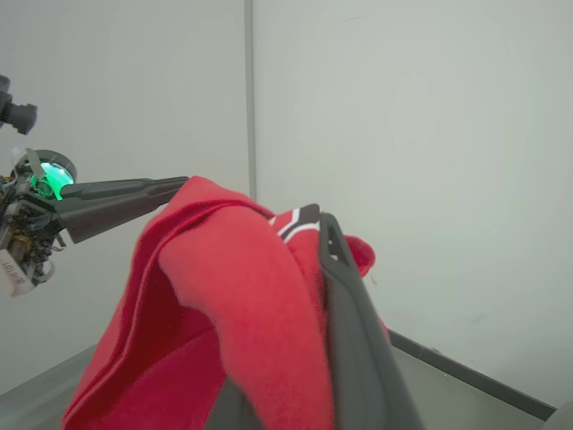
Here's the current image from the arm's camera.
Q: Measured from the camera, is the point at (510, 245) farther than the point at (351, 123)?
A: no
Q: Find which of the point at (548, 59) and the point at (265, 99) lies farther from the camera.
A: the point at (265, 99)
Q: how far is the point at (351, 123) from the point at (510, 245) in real life
Round it.
A: 0.46 metres
